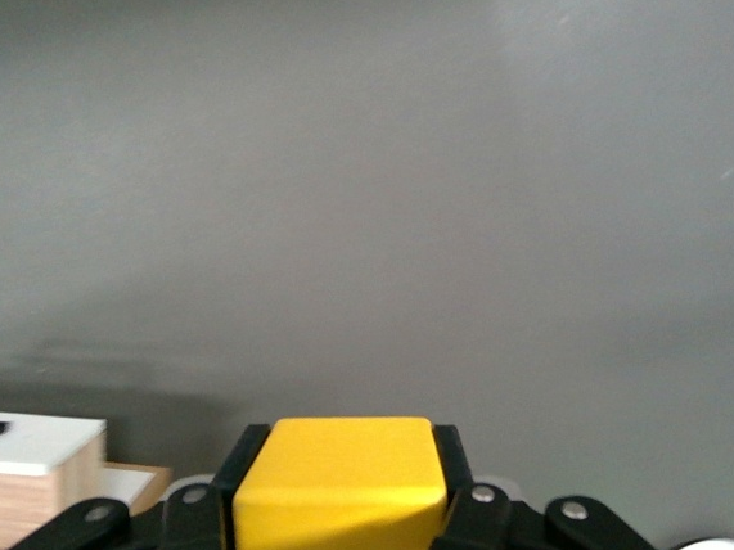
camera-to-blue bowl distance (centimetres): not in view
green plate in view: no
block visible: yes
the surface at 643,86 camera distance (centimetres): 50.0
